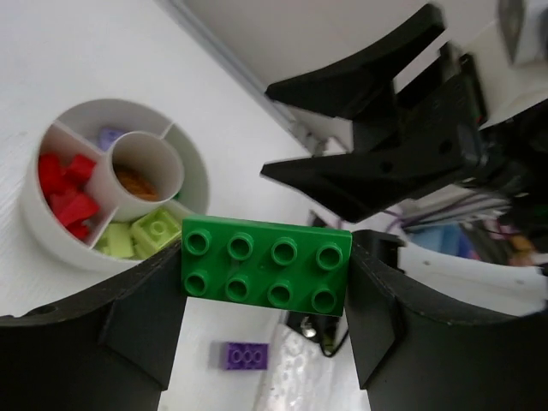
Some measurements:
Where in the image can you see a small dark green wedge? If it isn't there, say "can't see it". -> can't see it
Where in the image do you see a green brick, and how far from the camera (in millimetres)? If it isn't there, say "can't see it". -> (266, 271), 125mm
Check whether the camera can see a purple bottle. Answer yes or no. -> No.
